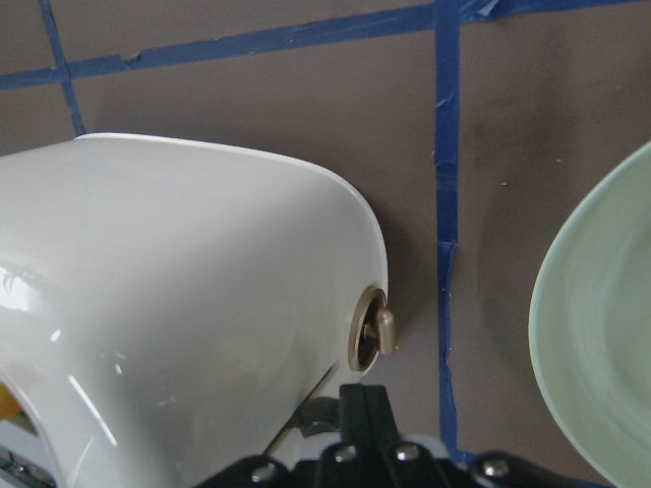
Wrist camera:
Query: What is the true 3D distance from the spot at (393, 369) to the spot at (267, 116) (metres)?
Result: around 0.16 metres
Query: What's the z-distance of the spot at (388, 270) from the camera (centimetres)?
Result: around 25 centimetres
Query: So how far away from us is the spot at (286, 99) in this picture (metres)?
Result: around 0.24 metres
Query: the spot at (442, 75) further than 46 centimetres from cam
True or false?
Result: false
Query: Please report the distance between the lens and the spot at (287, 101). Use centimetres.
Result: around 24 centimetres
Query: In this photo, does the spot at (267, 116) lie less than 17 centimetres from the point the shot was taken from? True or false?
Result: false
